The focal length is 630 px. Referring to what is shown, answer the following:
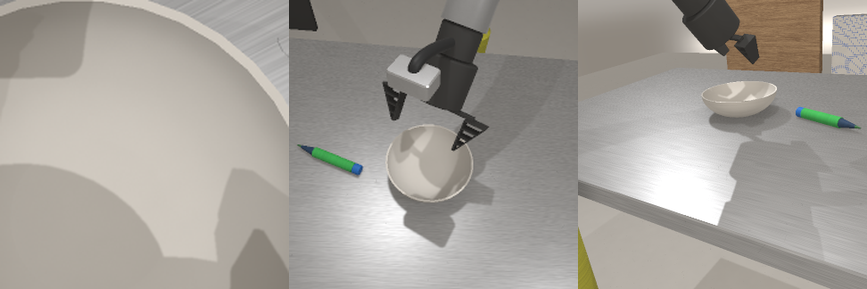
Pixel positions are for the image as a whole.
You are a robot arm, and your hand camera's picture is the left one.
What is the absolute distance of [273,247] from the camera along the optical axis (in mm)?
215

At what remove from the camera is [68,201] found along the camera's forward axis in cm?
23.4

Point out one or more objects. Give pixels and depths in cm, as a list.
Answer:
- bowl (87, 219): 23.4 cm

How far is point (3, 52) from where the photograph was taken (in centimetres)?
21.3

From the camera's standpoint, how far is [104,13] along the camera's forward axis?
8.03 inches

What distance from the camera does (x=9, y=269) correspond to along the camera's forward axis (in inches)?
9.20

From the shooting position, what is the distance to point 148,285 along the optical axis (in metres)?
0.234

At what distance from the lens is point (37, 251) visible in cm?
23.4
